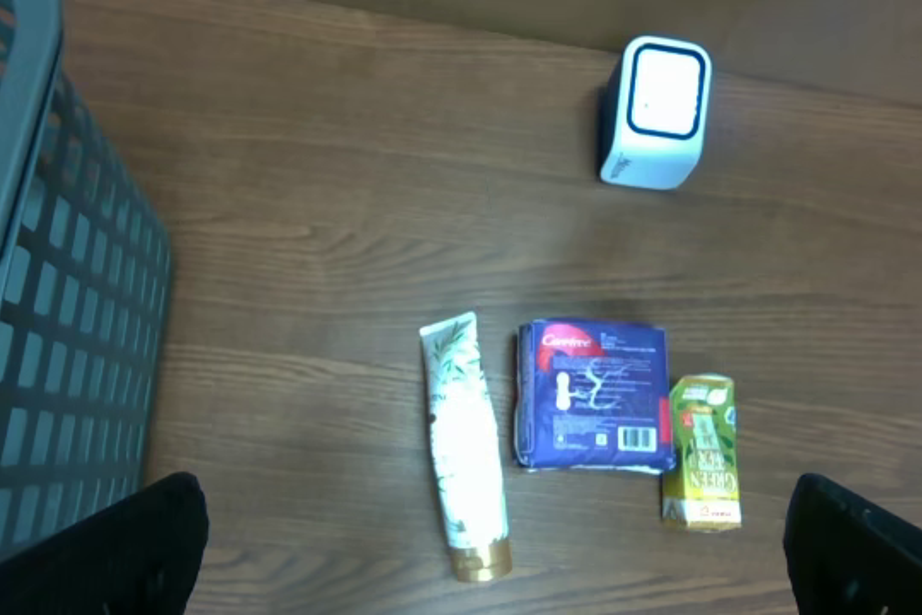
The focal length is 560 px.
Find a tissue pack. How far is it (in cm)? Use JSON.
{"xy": [593, 407], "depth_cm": 45.7}
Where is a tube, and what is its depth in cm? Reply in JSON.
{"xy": [460, 407], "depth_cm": 44.8}
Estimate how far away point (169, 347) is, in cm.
47.2
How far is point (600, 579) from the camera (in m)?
0.481
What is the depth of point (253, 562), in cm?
44.3
